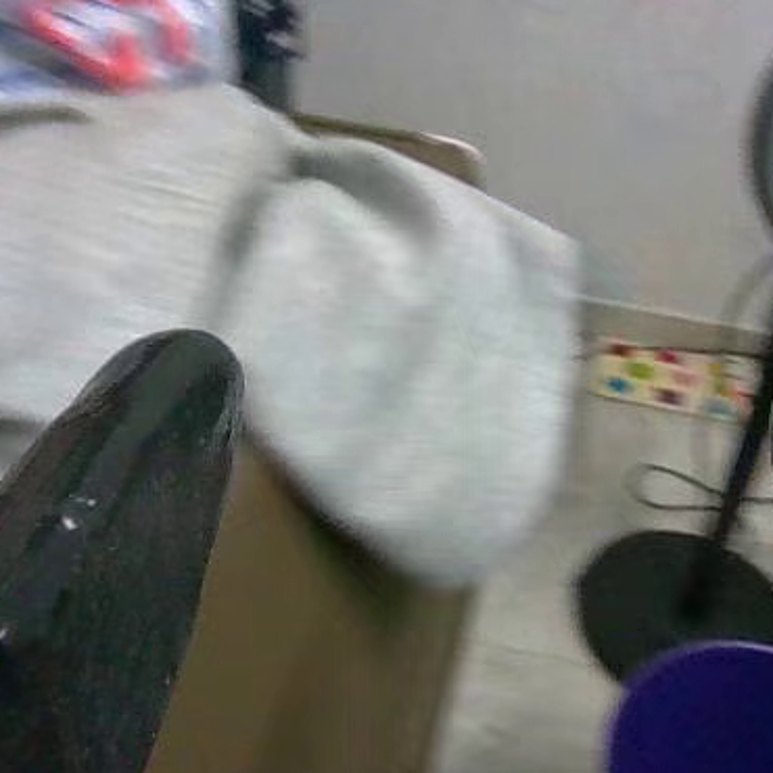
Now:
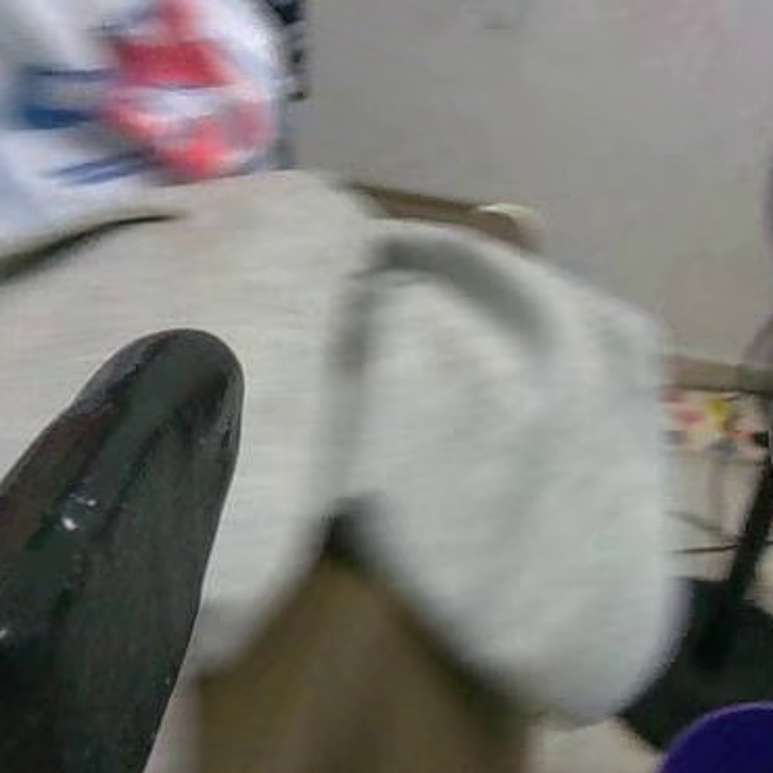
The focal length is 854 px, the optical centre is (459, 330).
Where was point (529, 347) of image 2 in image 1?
[421, 244]
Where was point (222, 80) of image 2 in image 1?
[145, 0]
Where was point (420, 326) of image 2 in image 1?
[312, 219]
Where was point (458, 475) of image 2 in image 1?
[331, 349]
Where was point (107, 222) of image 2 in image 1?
[5, 113]
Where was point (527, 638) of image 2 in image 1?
[392, 500]
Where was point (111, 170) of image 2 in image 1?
[31, 77]
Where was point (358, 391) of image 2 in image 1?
[242, 271]
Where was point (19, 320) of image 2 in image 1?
out of view
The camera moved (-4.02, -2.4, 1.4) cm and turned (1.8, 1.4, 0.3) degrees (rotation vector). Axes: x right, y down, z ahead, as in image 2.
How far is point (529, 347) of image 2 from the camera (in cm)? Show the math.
Match in image 1: (421, 244)
Lens distortion: small
With the camera's turn undone = (421, 244) rotated by (-1.8, -1.4, -0.3) degrees = (400, 271)
Parallax in x = 400 - 529 = -129 px
Pixels from centre = 400 - 459 = -59 px
Depth = (focal length * move right - pixels from centre * move ahead) / parallax = (854 * (-4.02) - (-59) * 1.4) / (-129) = (-3433.08 - (-82.6)) / (-129) = -3350.48 / (-129) = 26.0 cm
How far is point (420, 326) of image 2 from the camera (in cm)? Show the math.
Match in image 1: (312, 219)
Lens distortion: small
With the camera's turn undone = (312, 219) rotated by (-1.8, -1.4, -0.3) degrees = (290, 247)
Parallax in x = 290 - 420 = -130 px
Pixels from centre = 290 - 459 = -169 px
Depth = (focal length * move right - pixels from centre * move ahead) / parallax = (854 * (-4.02) - (-169) * 1.4) / (-130) = (-3433.08 - (-236.6)) / (-130) = -3196.48 / (-130) = 24.6 cm
